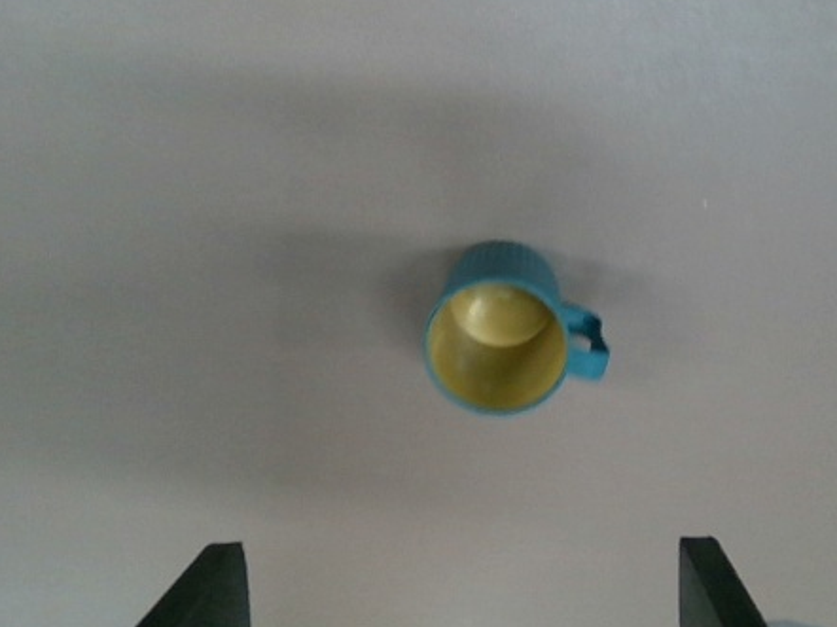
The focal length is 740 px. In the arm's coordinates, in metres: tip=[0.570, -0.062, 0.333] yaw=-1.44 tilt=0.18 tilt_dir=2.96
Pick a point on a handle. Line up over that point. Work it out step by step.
Handle: pixel (586, 362)
Going straight down, the gripper lands at: (517, 234)
Error right in the image ~ 0.041 m
Error up in the image ~ -0.056 m
Image right, in the arm's axes = (cos(yaw), sin(yaw)) = (cos(-1.44), sin(-1.44)) = (0.130, -0.991)
Image up, in the arm's axes = (-sin(yaw), cos(yaw)) = (0.991, 0.130)
Move = error right * image right + error up * image up = 0.041 * (0.130, -0.991) + (-0.056) * (0.991, 0.130) = (-0.050, -0.048) m
New position = tip + move = (0.570, -0.062) + (-0.050, -0.048) = (0.520, -0.110) m
Length of the move = sqrt((-0.050)**2 + (-0.048)**2) = 0.069 m
Lined up to begin with (within 0.02 m)? 0.069 >= 0.02, so no
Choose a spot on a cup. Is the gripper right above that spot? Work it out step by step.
Cup: pixel (504, 340)
Going straight down, the gripper lands at: (517, 234)
Error right in the image ~ -0.009 m
Error up in the image ~ -0.071 m
Image right, in the arm's axes = (cos(yaw), sin(yaw)) = (cos(-1.44), sin(-1.44)) = (0.130, -0.991)
Image up, in the arm's axes = (-sin(yaw), cos(yaw)) = (0.991, 0.130)
Move = error right * image right + error up * image up = -0.009 * (0.130, -0.991) + (-0.071) * (0.991, 0.130) = (-0.072, 0.000) m
New position = tip + move = (0.570, -0.062) + (-0.072, 0.000) = (0.498, -0.062) m
Length of the move = sqrt((-0.072)**2 + 0.000**2) = 0.072 m
Lined up (within 0.02 m)? 0.072 >= 0.02, so no
